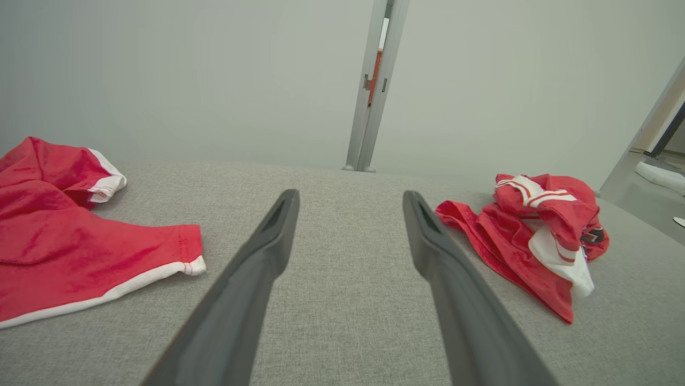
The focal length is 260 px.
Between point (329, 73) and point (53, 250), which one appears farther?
point (329, 73)

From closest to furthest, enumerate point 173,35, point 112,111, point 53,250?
point 53,250
point 173,35
point 112,111

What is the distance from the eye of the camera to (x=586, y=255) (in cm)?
31.2

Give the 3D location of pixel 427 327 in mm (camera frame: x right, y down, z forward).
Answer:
(73, 122, 223)

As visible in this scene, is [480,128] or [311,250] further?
[480,128]

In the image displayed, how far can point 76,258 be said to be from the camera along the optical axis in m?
0.216

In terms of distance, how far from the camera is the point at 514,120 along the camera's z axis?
796 mm

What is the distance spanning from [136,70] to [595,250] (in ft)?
3.017

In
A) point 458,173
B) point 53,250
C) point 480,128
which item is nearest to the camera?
point 53,250

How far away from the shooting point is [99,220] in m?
0.251

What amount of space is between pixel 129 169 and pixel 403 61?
629 millimetres

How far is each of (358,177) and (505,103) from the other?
0.595 metres

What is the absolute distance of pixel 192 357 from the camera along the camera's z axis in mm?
53

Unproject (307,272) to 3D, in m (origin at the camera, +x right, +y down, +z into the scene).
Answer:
(-0.033, 0.084, 0.254)

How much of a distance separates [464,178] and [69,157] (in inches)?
36.79

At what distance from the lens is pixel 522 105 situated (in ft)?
2.542

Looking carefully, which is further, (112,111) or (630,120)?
(630,120)

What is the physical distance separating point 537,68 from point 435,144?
0.346 m

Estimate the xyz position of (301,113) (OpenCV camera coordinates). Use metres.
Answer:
(-0.109, -0.190, 0.701)

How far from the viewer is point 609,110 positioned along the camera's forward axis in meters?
0.824

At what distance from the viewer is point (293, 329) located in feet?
0.675

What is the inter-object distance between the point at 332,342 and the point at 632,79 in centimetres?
118.9

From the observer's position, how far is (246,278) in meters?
0.069
